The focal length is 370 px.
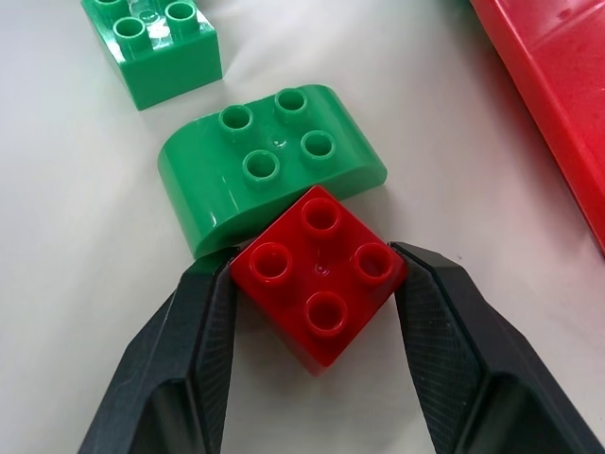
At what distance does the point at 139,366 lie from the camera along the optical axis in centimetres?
6.2

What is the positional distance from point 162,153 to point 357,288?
0.063 meters

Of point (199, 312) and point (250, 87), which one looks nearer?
point (199, 312)

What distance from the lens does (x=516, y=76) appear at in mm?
123

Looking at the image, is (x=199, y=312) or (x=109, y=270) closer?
(x=199, y=312)

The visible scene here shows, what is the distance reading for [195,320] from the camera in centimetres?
6.7

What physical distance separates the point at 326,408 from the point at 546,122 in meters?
0.107

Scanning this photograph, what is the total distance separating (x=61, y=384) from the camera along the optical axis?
8.9 cm

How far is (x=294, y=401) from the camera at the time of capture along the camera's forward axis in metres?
0.091

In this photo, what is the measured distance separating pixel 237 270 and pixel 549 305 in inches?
3.57

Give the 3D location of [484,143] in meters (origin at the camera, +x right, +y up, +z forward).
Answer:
(0.066, 0.029, 0.130)

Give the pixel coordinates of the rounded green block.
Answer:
(269, 165)

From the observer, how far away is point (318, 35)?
0.146m

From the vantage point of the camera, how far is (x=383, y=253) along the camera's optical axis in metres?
0.086

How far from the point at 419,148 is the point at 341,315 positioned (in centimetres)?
7.3

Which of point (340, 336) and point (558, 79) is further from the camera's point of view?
point (558, 79)

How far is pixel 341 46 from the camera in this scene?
145 mm

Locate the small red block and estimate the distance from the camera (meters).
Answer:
(320,273), 0.085 meters

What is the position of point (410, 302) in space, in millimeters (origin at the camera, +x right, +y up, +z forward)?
(26, -17, 85)
